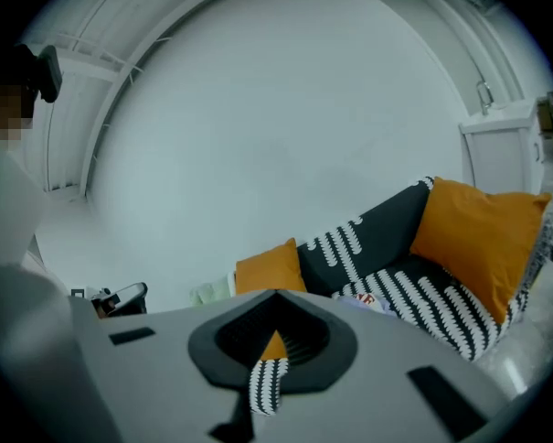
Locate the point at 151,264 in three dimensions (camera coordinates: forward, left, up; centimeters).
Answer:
(89.2, 105.4, -36.3)

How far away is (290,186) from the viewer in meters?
0.614

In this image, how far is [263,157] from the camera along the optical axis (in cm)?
60.1

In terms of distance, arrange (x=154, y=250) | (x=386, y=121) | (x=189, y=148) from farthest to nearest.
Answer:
(x=154, y=250)
(x=189, y=148)
(x=386, y=121)

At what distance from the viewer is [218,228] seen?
718mm

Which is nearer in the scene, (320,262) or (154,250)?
(320,262)

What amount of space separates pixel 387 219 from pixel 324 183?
1.060ft

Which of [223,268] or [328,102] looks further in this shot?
[223,268]

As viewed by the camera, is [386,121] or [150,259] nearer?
[386,121]

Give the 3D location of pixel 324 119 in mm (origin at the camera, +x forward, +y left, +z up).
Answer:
(511, -214, 453)

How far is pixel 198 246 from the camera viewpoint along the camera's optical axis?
765 millimetres

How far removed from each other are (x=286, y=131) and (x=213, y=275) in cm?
89.8

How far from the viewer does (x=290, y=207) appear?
2.082 ft

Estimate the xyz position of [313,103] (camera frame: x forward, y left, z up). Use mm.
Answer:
(498, -168, 530)

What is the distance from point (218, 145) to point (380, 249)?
0.910m

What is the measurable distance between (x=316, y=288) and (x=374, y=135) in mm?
766

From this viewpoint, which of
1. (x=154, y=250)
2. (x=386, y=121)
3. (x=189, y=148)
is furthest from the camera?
(x=154, y=250)

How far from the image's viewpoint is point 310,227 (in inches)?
25.05

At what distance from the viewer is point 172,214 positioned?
74.9cm

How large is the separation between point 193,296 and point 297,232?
2.384 ft

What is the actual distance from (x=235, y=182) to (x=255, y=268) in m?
0.425

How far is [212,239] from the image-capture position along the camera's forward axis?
2.422 feet

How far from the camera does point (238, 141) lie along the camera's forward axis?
1.964ft
